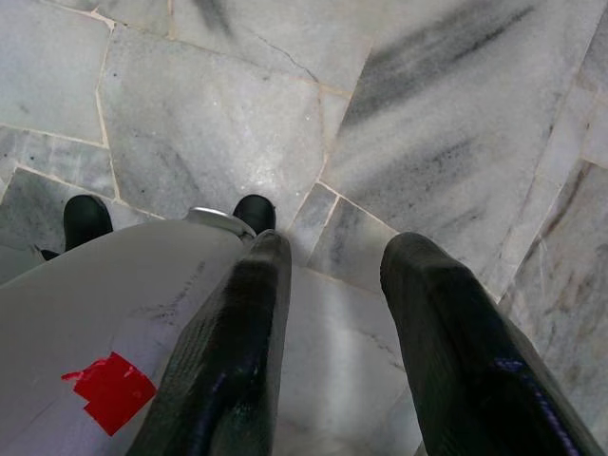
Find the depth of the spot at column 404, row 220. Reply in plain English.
The spot at column 404, row 220 appears at a camera distance of 65.3 centimetres.
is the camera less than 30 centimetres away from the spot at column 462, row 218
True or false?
false
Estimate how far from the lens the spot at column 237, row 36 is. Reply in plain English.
Seen from the camera, the spot at column 237, row 36 lies at a depth of 61.5 centimetres.
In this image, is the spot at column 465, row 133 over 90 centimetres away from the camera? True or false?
false
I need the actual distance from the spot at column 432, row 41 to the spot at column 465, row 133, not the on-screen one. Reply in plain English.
As the crow flies, the spot at column 432, row 41 to the spot at column 465, row 133 is 16.1 centimetres.
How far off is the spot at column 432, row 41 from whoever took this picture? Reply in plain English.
The image puts the spot at column 432, row 41 at a depth of 62.7 centimetres.
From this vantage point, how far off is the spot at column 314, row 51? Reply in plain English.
The camera sees the spot at column 314, row 51 at a depth of 62.0 centimetres.
